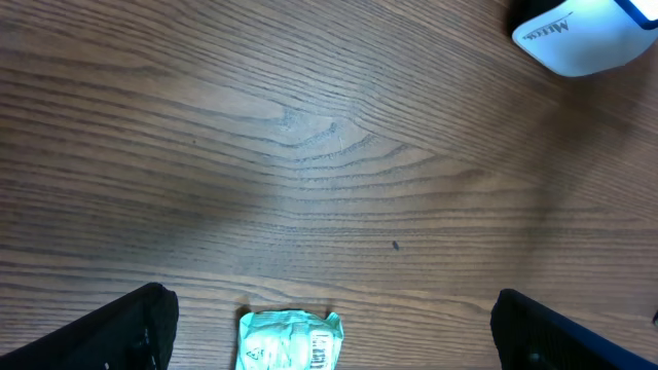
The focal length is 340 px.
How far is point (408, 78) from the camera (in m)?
0.257
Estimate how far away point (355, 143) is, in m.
0.251
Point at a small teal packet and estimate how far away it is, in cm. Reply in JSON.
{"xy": [289, 340], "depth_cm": 23.6}
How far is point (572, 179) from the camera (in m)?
0.342
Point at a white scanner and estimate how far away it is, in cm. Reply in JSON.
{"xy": [583, 36], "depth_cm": 24.8}
